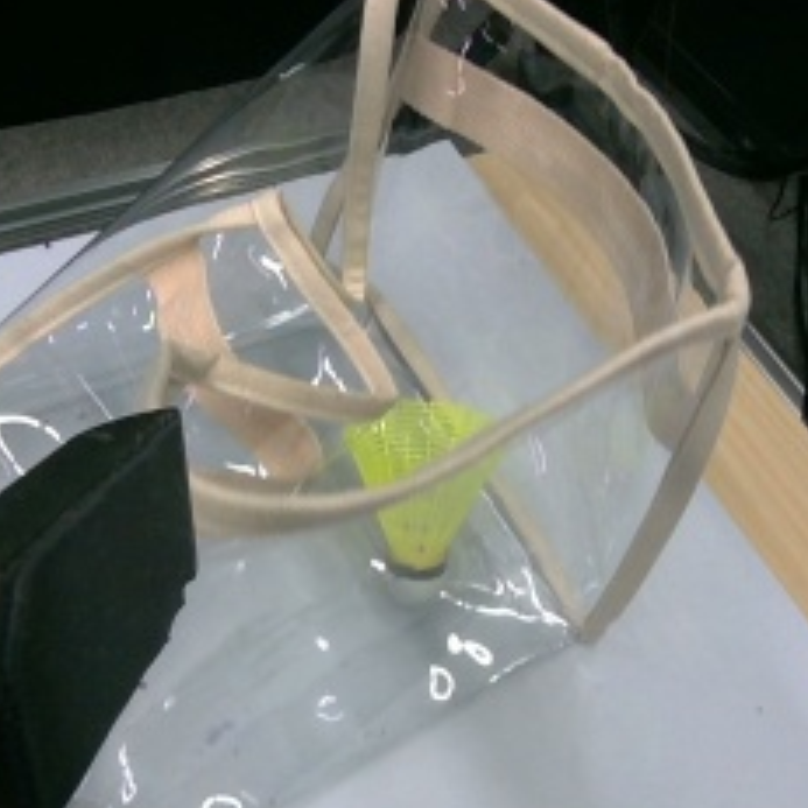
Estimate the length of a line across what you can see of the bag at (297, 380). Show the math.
Actual size ~ 24.9 cm
Edge pixels: (138, 202), (541, 653)
Apparent size = sqrt((541 - 138)**2 + (653 - 202)**2) = 605 px
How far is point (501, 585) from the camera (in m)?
0.343
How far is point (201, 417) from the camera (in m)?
0.238
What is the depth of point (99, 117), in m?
1.350
